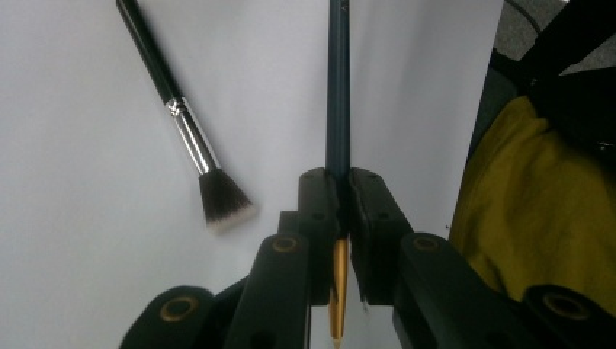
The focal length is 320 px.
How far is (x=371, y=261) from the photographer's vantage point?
0.251ft

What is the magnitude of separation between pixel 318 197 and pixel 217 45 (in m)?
0.141

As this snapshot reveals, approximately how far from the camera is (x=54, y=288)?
158 millimetres

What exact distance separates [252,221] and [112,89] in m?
0.110

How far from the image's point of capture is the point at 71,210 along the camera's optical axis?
0.165 m

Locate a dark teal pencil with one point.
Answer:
(337, 93)

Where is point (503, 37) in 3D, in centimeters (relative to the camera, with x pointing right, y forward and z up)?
(53.0, 84.2, 37.0)

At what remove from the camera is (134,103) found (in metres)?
0.177

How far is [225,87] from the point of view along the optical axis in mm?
185

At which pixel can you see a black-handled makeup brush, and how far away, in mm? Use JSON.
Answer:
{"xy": [182, 121], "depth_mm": 169}

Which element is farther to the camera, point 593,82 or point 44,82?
point 593,82

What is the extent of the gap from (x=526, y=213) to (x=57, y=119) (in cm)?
33.2

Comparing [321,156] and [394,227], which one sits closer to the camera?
[394,227]

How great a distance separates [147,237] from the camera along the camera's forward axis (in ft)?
0.545

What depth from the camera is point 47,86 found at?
17.4cm

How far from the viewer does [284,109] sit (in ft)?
0.610

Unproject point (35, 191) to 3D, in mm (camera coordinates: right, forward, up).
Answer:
(-143, 164, -9)

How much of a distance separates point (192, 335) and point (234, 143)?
13.9 cm

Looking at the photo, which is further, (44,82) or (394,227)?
(44,82)
